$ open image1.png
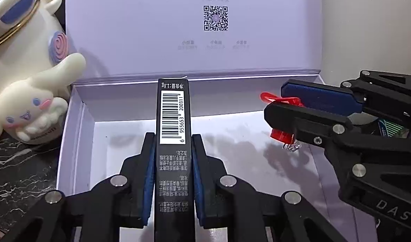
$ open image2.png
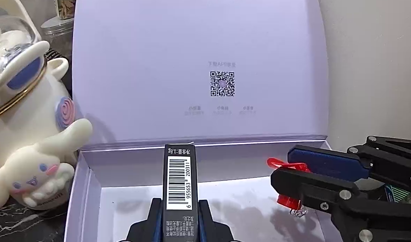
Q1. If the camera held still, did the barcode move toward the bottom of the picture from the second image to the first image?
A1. No

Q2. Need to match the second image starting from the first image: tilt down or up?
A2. Up

